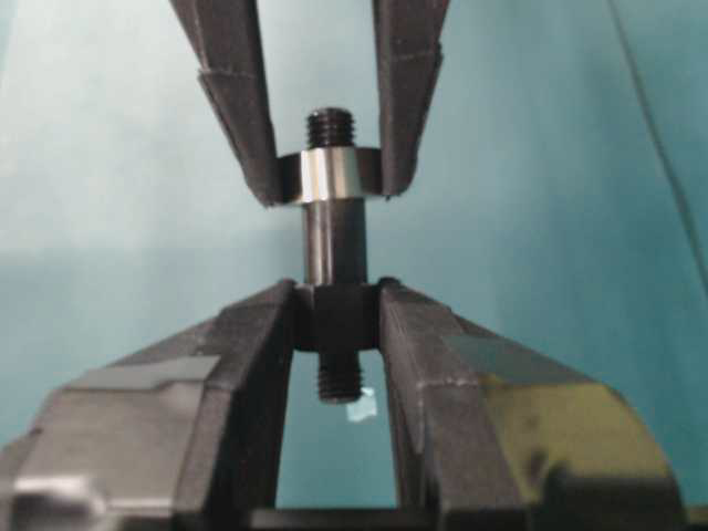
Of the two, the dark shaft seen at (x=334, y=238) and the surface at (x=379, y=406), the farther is the surface at (x=379, y=406).
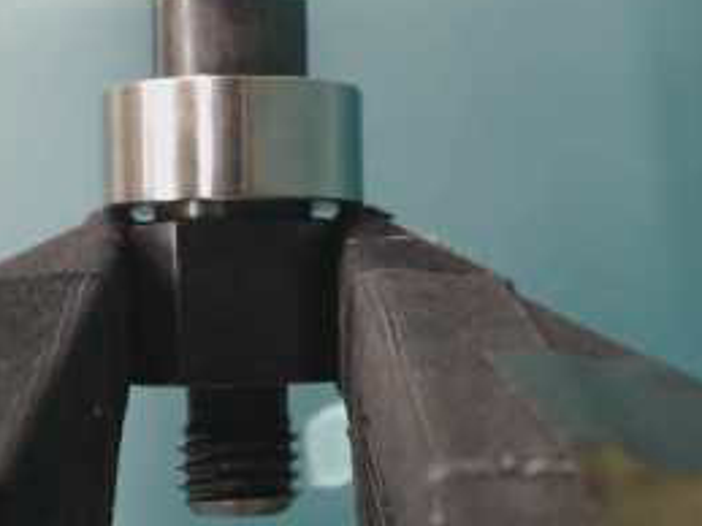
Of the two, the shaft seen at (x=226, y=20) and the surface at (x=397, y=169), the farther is the surface at (x=397, y=169).
